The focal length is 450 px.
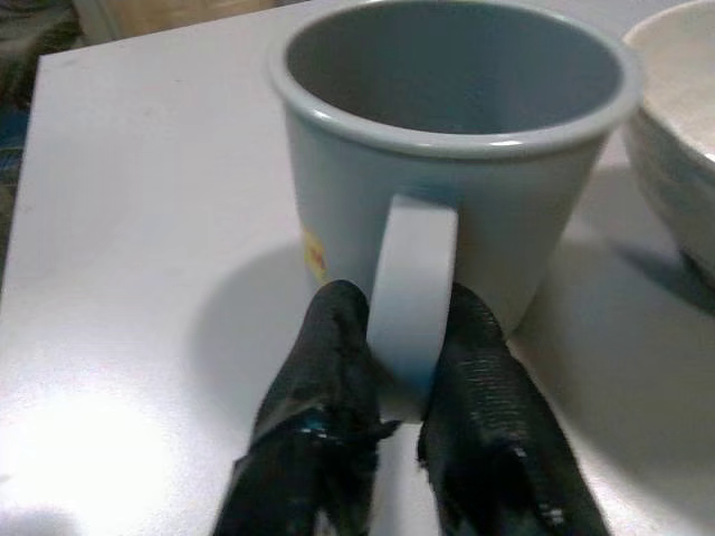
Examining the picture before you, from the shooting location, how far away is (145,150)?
0.245 metres

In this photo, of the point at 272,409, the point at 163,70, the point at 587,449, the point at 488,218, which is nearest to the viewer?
the point at 272,409

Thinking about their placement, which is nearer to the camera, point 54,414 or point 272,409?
point 272,409

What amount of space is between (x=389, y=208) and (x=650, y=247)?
5.09 inches

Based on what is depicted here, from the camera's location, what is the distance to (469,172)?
81 mm

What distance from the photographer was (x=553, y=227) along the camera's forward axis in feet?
0.344

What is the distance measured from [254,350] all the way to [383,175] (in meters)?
0.087

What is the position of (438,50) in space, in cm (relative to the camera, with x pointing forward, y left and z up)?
(14.1, -2.5, 6.6)

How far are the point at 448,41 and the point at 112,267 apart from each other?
151mm

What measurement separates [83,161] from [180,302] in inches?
5.22

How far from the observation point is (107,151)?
9.76 inches

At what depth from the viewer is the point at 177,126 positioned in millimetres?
260

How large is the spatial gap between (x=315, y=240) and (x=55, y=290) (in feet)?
0.384

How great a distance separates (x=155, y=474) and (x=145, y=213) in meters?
0.121

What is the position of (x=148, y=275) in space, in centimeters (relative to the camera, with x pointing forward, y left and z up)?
(17.7, 8.3, -0.5)

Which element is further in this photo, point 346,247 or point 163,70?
point 163,70

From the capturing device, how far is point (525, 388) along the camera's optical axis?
0.203 ft

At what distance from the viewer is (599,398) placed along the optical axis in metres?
0.131

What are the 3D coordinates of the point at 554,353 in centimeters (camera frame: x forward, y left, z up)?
(14.2, -6.2, -2.8)

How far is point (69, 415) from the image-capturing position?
13.8 cm

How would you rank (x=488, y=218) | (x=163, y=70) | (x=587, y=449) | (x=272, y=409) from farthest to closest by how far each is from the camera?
(x=163, y=70), (x=587, y=449), (x=488, y=218), (x=272, y=409)

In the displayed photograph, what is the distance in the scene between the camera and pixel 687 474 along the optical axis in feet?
0.381

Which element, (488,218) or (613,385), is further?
(613,385)
